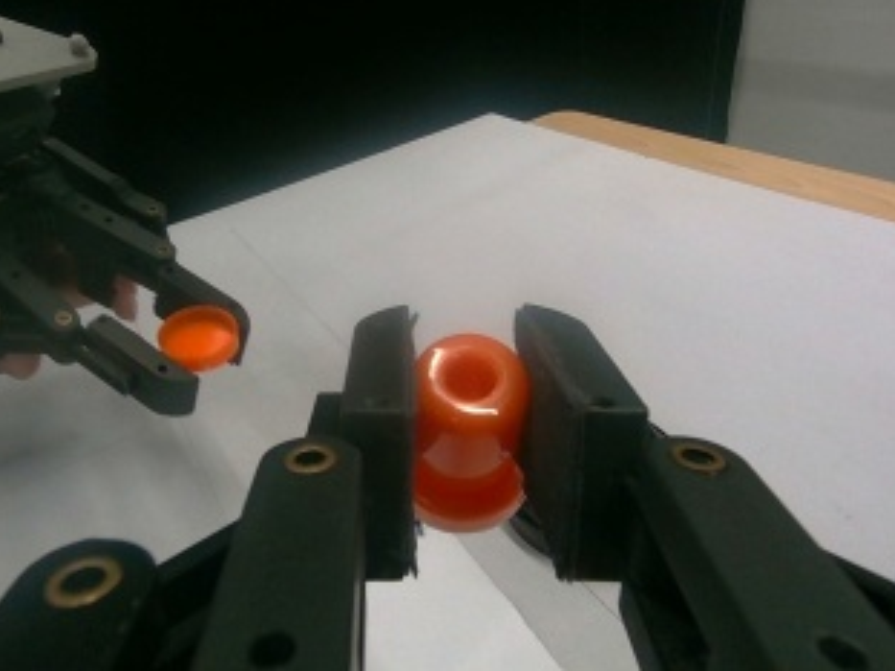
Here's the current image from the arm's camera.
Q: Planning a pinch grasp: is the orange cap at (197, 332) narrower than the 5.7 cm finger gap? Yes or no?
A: Yes
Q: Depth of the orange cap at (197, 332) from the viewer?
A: About 21.4 cm
